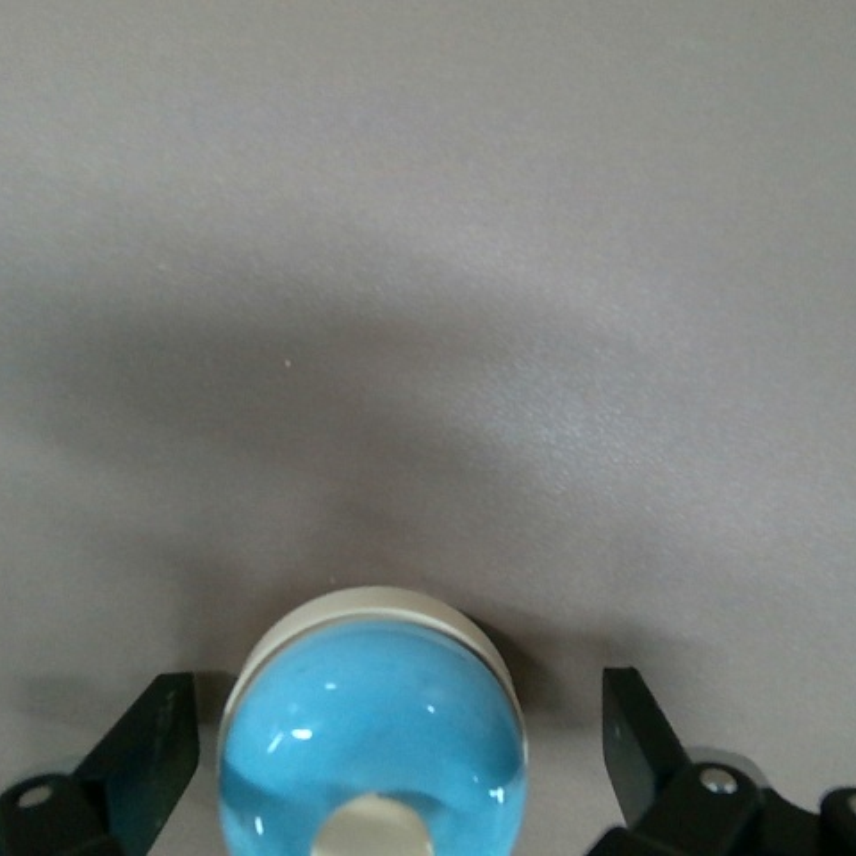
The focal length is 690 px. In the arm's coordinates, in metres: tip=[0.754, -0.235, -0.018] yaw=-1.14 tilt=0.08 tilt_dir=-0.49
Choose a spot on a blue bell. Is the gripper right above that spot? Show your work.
Blue bell: pixel (371, 746)
Where the gripper would land: (399, 682)
Offset right in the image ≈ -0.005 m
Offset up in the image ≈ 0.010 m, after correcting for the viewing angle (in raw pixels, the point is below the landing spot)
Image right, in the arm's axes = (cos(yaw), sin(yaw)) = (cos(-1.14), sin(-1.14)) = (0.418, -0.909)
Image up, in the arm's axes = (-sin(yaw), cos(yaw)) = (0.909, 0.418)
Move = offset right * image right + offset up * image up = -0.005 * (0.418, -0.909) + 0.010 * (0.909, 0.418) = (0.007, 0.009) m
Target = tip + move = (0.754, -0.235) + (0.007, 0.009) = (0.761, -0.226) m
Length of the move = sqrt(0.007^2 + 0.009^2) = 0.011 m
Lined up (within 0.02 m)? 0.011 < 0.02, so yes
